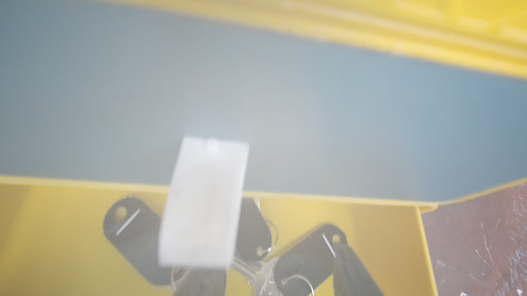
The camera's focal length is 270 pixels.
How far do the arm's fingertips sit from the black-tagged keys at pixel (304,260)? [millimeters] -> About 68mm
